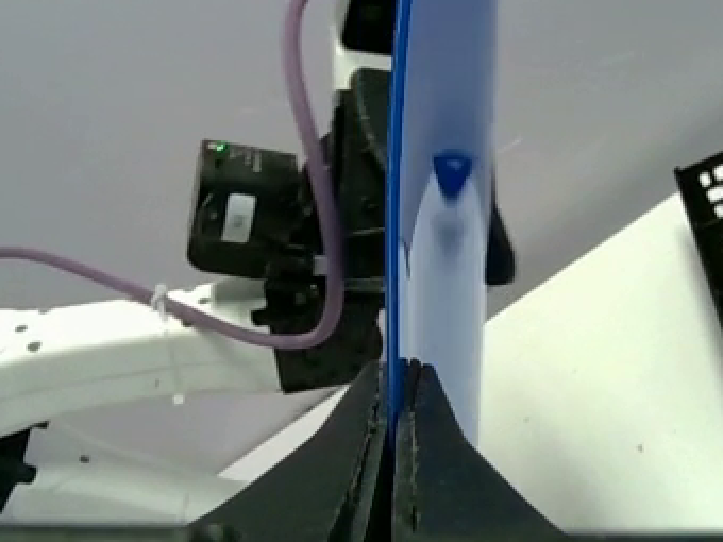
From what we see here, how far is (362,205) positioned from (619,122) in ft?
1.827

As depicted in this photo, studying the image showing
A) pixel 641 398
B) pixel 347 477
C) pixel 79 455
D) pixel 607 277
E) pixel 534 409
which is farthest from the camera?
pixel 607 277

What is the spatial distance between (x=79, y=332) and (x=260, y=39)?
354mm

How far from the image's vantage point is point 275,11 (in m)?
0.733

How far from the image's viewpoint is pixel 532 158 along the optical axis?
85.0 centimetres

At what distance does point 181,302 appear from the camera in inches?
19.55

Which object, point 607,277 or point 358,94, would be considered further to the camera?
point 607,277

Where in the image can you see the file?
[449, 86]

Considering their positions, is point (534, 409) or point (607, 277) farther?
point (607, 277)

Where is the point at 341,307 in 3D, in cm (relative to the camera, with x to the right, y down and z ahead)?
(-1.0, 2.0, 45.5)

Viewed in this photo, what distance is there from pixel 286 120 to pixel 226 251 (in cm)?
34.8

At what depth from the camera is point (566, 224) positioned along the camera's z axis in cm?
89.6

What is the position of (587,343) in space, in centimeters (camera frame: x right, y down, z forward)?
(21.6, 6.9, 77.7)

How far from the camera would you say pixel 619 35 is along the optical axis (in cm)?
79.7

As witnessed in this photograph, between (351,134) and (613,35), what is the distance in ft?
1.712

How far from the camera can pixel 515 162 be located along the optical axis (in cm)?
84.8

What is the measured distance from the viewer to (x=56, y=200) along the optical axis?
31.06 inches

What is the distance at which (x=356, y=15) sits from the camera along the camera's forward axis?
15.68 inches
